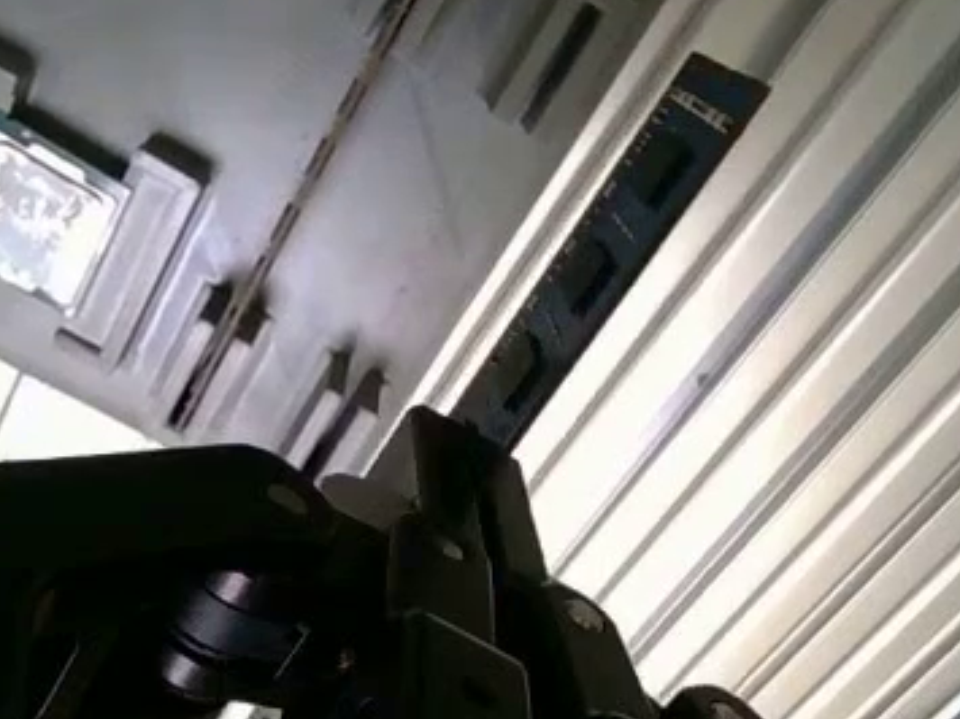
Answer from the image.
Input: In this picture, how far from the camera is the ram? Use a full sentence.
Output: The ram appears at a camera distance of 14.0 cm.
Input: how long is the ram actually, not in the image
Use a full sentence.
Output: Taking its longest dimension, the ram measures about 5.7 cm.
